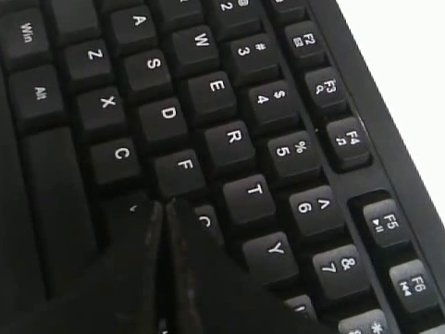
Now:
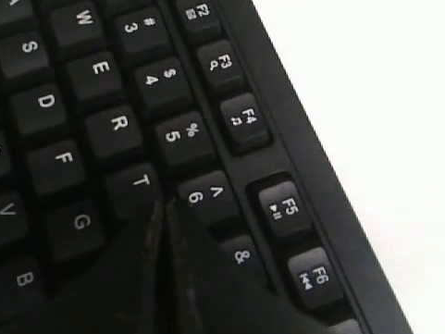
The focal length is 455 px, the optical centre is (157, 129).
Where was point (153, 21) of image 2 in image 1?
[263, 46]
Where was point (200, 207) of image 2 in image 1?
[308, 217]
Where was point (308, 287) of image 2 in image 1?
[407, 294]
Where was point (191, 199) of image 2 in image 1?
[301, 209]
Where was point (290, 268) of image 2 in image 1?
[392, 277]
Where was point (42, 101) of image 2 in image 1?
[165, 112]
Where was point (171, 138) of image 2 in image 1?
[281, 153]
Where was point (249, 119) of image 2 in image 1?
[353, 141]
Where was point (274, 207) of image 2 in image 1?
[376, 221]
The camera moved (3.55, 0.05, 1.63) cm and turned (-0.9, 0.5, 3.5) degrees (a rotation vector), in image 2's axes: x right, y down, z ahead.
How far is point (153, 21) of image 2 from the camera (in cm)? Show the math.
Match in image 1: (263, 46)
Lens distortion: small
With the camera's turn undone = (263, 46) rotated by (0.9, -0.5, -3.5) degrees = (254, 33)
Shift in x = 254 - 153 = 101 px
Pixels from centre = 254 - 157 = 97 px
Depth = (focal length × move right - pixels from centre × move ahead) / shift = (455 × 3.55 - 97 × 1.63) / 101 = (1615.25 - 158.11) / 101 = 1457.14 / 101 = 14.4 cm
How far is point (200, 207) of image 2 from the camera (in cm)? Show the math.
Match in image 1: (308, 217)
Lens distortion: small
With the camera's turn undone = (308, 217) rotated by (0.9, -0.5, -3.5) degrees = (308, 200)
Shift in x = 308 - 200 = 108 px
Pixels from centre = 308 - 157 = 151 px
Depth = (focal length × move right - pixels from centre × move ahead) / shift = (455 × 3.55 - 151 × 1.63) / 108 = (1615.25 - 246.13) / 108 = 1369.12 / 108 = 12.7 cm
